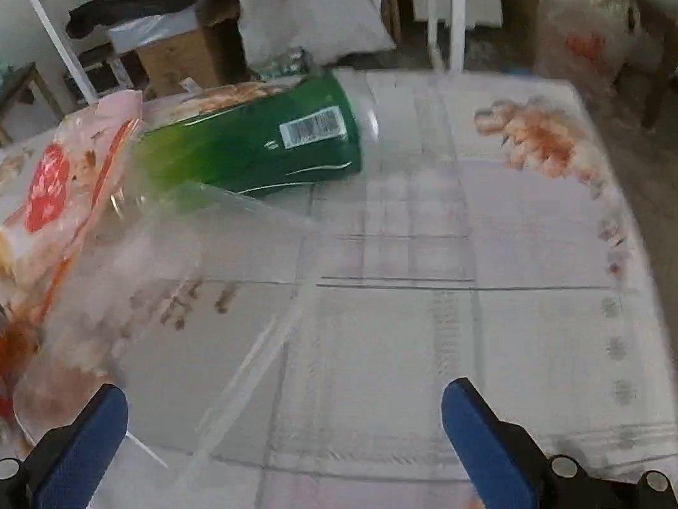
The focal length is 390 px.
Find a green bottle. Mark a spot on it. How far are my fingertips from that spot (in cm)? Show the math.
Where the fingertips would meet: at (286, 383), depth: about 12.9 cm
Green bottle: at (294, 136), depth: about 19.7 cm
Ahead = object depth - fingertip depth = 19.7 - 12.9 = 6.8 cm
Right of the fingertips: about 0.5 cm
Down from the fingertips: about -11.0 cm
Straight-line distance = sqrt(ahead^2 + right^2 + down^2) = sqrt(6.8^2 + 0.5^2 + (-11.0)^2) = 12.9 cm
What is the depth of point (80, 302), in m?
0.240
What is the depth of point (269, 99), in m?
0.205
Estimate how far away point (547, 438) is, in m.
0.138
